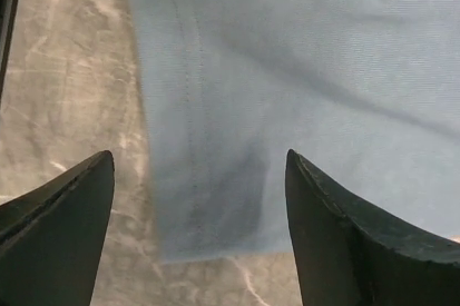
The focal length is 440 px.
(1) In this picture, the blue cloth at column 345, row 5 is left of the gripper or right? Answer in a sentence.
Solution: To grasp the blue cloth at column 345, row 5, the jaws have to slide right.
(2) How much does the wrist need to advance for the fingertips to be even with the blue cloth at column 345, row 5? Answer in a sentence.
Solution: The remaining forward travel before the fingers are even with the blue cloth at column 345, row 5 is 4.8 cm.
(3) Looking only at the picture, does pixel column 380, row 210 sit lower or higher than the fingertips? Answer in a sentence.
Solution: In the picture, pixel column 380, row 210 appears lower than the fingertips.
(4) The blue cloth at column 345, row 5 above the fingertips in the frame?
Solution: Yes.
